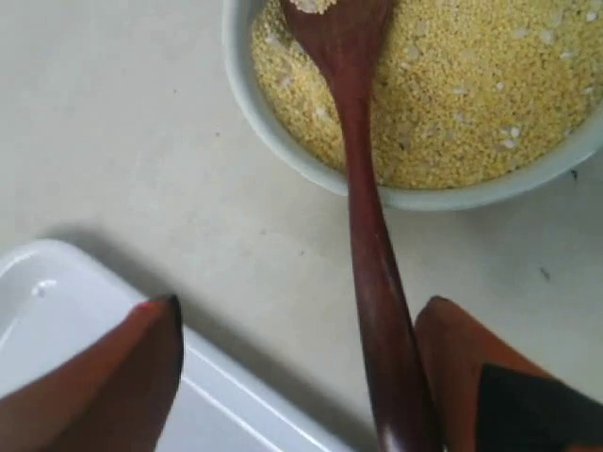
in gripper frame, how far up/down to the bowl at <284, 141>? 0.041m up
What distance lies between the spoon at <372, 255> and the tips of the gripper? 0.026m
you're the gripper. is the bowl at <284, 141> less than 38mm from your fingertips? no
